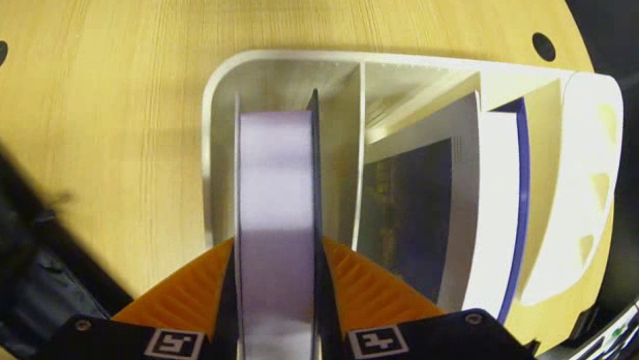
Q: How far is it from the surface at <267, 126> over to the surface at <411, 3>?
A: 35.6cm
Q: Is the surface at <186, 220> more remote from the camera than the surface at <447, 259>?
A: yes
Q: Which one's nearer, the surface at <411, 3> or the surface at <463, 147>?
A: the surface at <463, 147>
